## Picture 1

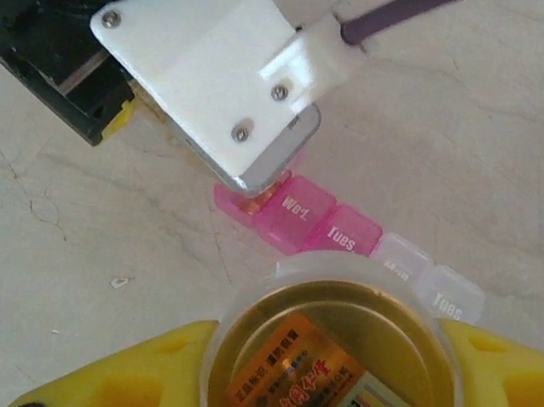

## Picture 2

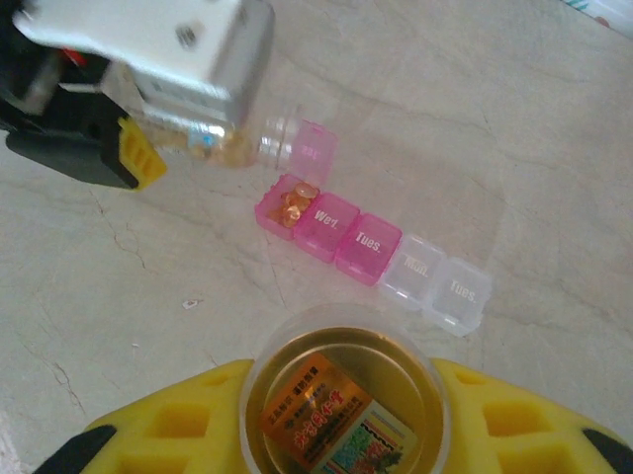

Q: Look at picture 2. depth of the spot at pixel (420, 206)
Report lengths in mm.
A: The camera is 276 mm from the spot at pixel (420, 206).
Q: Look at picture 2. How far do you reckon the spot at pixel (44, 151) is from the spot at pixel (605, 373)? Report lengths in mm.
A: Close to 315 mm.
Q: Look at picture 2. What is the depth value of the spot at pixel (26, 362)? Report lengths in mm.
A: That's 197 mm.
